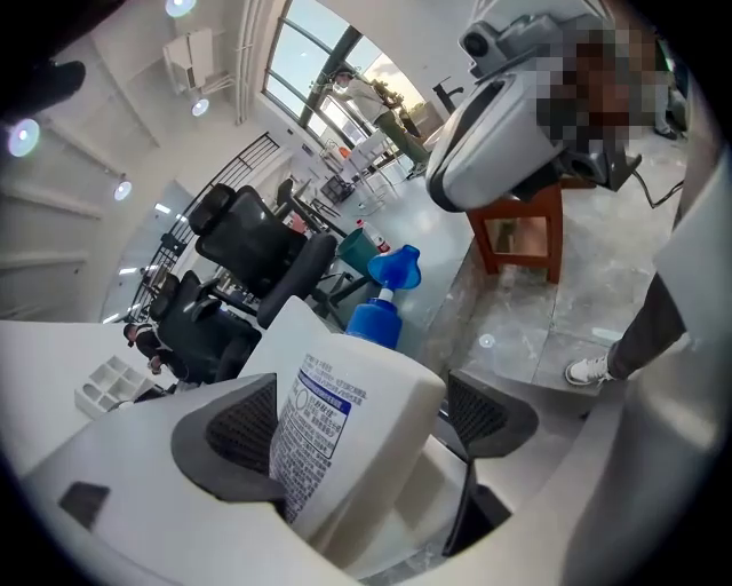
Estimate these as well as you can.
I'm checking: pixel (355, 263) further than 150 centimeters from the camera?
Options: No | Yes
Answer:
No
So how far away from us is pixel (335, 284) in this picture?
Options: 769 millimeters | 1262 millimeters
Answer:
1262 millimeters
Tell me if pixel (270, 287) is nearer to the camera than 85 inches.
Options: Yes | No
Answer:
Yes
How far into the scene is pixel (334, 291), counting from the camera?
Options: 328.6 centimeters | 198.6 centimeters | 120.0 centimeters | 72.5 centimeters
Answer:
120.0 centimeters
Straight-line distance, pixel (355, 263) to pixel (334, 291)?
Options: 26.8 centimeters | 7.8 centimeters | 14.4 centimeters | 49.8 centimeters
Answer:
26.8 centimeters
